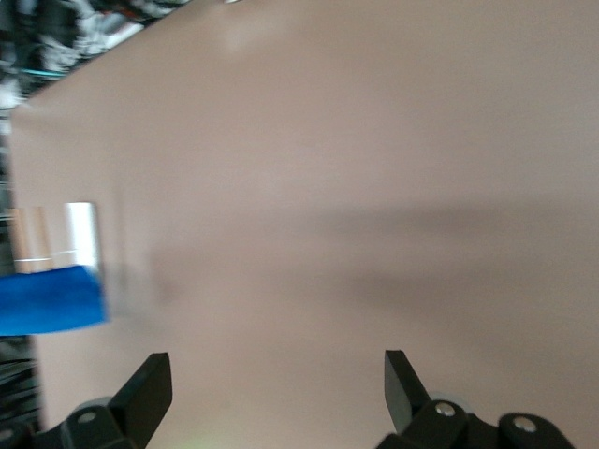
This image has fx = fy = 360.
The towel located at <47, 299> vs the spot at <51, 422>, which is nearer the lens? the towel located at <47, 299>
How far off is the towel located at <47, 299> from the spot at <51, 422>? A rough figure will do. 90 centimetres
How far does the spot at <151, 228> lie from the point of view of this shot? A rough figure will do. 72 centimetres
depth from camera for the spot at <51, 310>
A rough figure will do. 65 centimetres
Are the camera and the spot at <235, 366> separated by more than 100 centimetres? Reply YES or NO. NO
